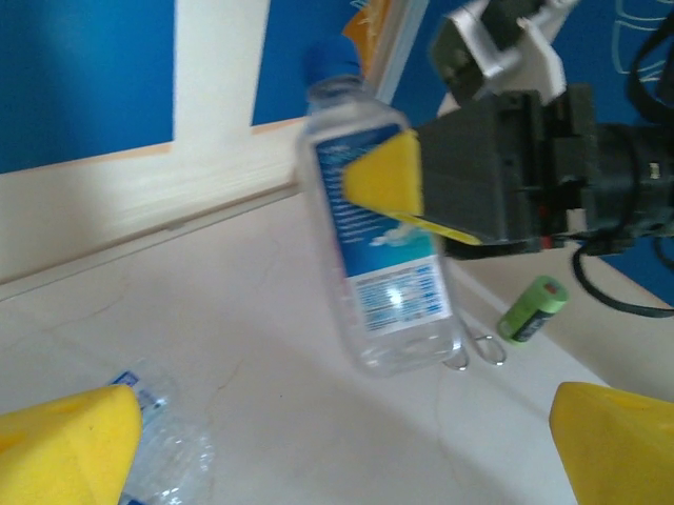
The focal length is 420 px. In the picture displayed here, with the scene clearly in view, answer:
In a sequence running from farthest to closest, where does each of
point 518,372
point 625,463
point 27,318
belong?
point 518,372
point 27,318
point 625,463

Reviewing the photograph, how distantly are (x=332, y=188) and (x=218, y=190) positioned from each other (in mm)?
510

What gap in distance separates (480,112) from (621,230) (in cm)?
9.4

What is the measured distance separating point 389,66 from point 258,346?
0.532 m

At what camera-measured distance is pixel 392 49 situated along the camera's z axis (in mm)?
709

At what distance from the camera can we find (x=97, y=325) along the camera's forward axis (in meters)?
0.464

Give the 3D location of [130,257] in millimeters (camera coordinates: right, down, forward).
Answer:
(-275, 7, 546)

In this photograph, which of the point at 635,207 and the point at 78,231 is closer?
the point at 635,207

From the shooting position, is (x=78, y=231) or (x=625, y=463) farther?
(x=78, y=231)

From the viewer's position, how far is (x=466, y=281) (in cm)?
69.9

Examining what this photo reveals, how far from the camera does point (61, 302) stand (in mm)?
472

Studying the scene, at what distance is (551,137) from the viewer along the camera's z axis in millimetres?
172

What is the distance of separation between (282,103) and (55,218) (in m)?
0.349

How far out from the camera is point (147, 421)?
36.3 cm

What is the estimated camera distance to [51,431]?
2.74 inches

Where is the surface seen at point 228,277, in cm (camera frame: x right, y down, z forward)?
(-15.0, 3.5, 56.7)

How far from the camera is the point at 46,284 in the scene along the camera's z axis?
485mm
